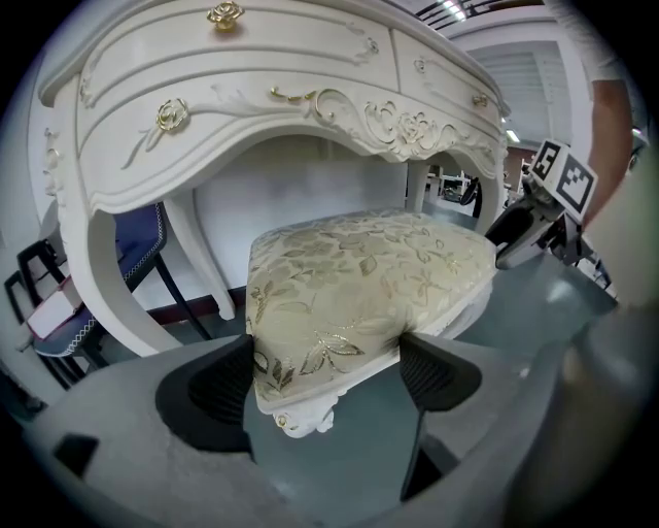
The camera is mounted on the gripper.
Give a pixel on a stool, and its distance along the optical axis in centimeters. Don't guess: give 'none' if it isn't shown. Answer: (360, 290), 9 centimetres
